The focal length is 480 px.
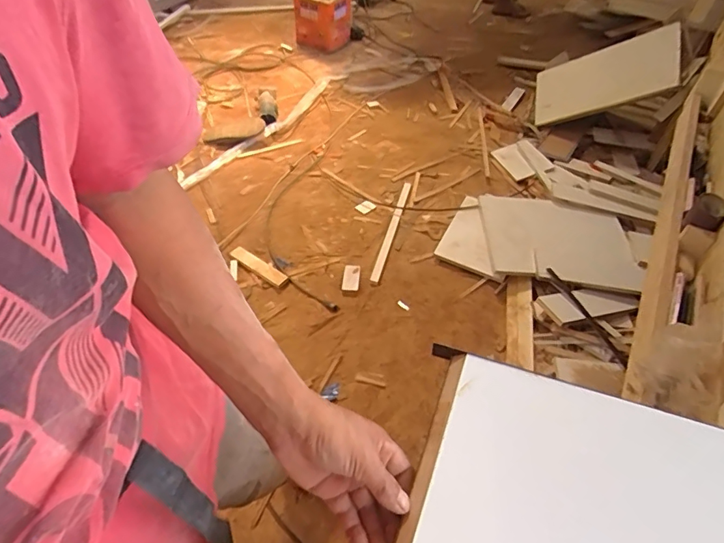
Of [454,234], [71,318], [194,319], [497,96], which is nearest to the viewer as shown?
[71,318]

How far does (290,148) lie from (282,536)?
1.409 m

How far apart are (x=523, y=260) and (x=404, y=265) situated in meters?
0.371

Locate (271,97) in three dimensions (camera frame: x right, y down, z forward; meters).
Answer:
(-0.400, -0.774, 2.122)

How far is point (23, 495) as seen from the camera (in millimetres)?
235

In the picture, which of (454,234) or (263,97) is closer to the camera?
(454,234)

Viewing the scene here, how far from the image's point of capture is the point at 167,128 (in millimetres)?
306

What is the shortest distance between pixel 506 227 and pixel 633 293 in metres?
0.424

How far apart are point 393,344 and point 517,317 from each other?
0.390 metres

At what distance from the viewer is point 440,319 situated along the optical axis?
1429 millimetres

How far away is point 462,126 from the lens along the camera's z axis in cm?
205.7

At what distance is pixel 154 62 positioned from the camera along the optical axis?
27.5cm

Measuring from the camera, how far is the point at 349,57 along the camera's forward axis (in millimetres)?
2528

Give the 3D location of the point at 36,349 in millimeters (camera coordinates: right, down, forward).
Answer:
(-157, 38, 231)

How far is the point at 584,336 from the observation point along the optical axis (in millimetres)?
1336

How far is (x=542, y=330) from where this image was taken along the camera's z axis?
1.394 m

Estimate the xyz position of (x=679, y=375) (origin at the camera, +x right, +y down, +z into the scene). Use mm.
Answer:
(418, 137, 625)

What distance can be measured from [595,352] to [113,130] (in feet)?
4.401

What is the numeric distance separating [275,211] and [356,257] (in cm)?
35.9

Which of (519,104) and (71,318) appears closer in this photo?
(71,318)

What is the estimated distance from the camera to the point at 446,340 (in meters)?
1.344

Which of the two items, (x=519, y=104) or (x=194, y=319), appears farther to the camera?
(x=519, y=104)

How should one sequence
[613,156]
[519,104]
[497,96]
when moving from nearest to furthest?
[613,156] < [519,104] < [497,96]
